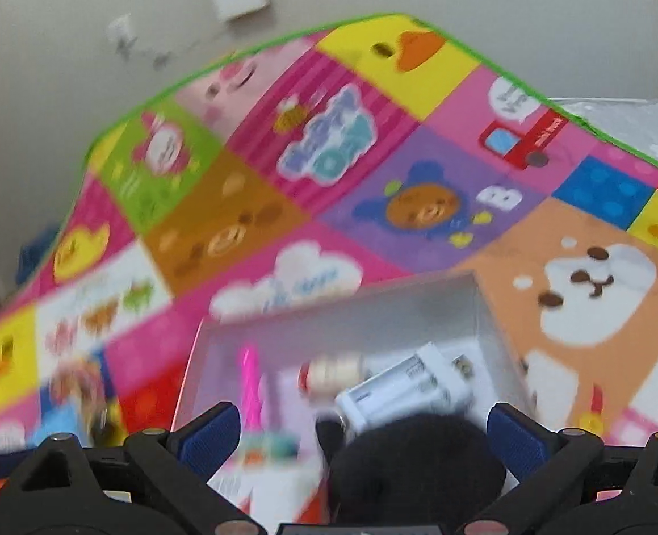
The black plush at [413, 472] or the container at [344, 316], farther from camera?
The container.
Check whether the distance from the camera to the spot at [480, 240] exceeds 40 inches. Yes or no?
No.
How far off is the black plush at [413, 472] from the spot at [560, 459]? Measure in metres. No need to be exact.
0.11 metres.
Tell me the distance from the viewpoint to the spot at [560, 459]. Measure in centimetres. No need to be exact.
7 centimetres.
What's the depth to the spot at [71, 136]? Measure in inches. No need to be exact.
49 inches.
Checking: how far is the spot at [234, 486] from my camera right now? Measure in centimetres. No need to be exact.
20 centimetres.
